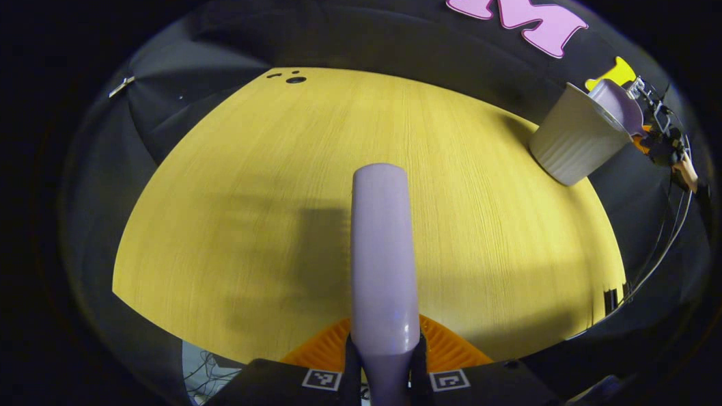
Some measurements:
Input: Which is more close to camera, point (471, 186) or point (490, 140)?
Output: point (471, 186)
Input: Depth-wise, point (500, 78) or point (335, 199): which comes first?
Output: point (335, 199)
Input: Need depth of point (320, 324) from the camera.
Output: approximately 17.9 cm
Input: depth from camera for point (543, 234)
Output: approximately 27.3 cm
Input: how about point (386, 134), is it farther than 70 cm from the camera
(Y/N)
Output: N
